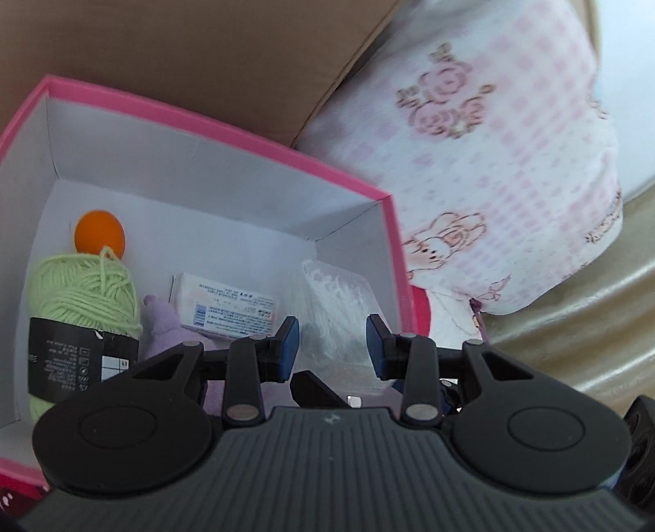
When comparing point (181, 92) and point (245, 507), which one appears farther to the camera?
point (181, 92)

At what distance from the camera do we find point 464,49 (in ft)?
0.602

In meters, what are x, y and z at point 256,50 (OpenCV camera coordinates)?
(-0.045, -0.123, 0.153)

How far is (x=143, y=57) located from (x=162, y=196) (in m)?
0.127

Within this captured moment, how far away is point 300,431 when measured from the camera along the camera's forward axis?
0.181 ft

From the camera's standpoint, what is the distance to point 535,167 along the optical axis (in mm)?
274

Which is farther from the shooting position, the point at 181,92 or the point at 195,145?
the point at 195,145

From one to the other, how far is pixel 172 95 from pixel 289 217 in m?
0.156

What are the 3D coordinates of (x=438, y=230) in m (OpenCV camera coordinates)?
(0.124, -0.025, 0.334)

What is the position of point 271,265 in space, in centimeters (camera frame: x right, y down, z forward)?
(-5.6, 1.3, 28.9)

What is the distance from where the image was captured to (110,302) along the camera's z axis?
13.2 centimetres

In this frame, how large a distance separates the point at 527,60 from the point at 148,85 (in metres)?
0.284

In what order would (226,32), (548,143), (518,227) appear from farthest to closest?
(518,227) → (548,143) → (226,32)

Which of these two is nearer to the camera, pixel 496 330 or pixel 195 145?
pixel 195 145

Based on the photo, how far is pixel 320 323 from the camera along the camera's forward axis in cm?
15.0

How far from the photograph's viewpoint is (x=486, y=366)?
0.075m

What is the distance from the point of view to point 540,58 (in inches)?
6.80

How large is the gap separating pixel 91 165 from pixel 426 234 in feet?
1.108

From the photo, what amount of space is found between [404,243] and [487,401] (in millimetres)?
292

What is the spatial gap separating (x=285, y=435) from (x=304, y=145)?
25.6 centimetres

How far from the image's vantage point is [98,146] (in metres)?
0.160

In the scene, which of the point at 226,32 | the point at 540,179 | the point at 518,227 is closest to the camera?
the point at 226,32

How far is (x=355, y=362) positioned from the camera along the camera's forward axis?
14.8 centimetres
